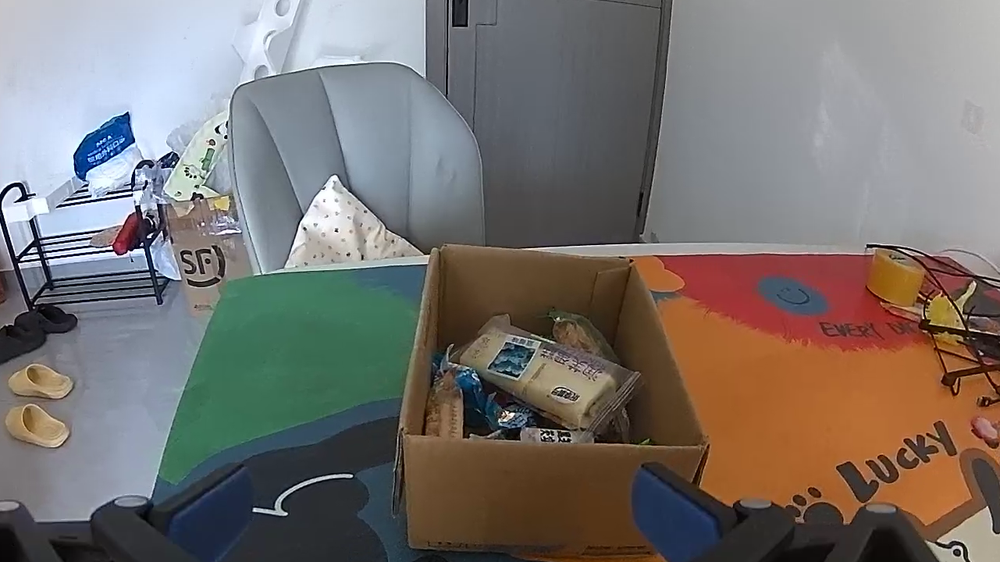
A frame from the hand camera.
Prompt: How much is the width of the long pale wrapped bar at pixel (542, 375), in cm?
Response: 4.5

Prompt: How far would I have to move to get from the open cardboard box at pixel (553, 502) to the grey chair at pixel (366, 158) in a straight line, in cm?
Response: 82.8

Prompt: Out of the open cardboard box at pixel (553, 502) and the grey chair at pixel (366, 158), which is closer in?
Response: open cardboard box

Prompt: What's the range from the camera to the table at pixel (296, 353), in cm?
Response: 48.8

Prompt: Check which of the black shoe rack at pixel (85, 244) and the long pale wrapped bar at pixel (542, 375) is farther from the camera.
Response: black shoe rack

